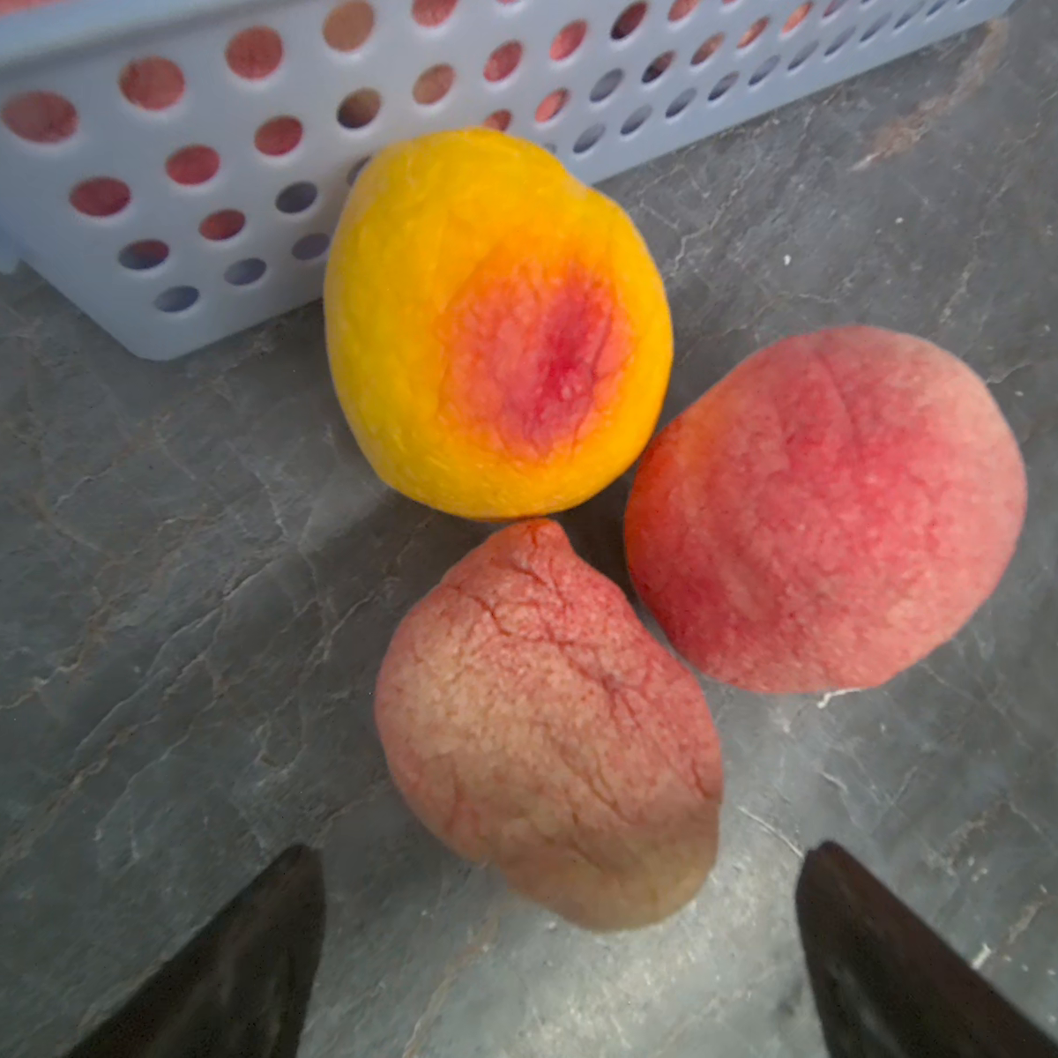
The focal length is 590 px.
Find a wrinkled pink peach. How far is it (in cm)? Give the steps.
Position in the image: (542, 721)
Opposite edges: (420, 601), (696, 889)
Size in the image = sqrt((696 - 420)**2 + (889 - 601)**2) = 399 px
True size ~ 6.6 cm
Distance from the camera = focal length * true size / size in the image = 590 * 6.6 / 399 = 9.8 cm
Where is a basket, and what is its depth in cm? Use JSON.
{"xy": [137, 145], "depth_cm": 8.9}
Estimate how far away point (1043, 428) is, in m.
0.195
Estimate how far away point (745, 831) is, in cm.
15.2
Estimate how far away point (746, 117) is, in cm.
18.1
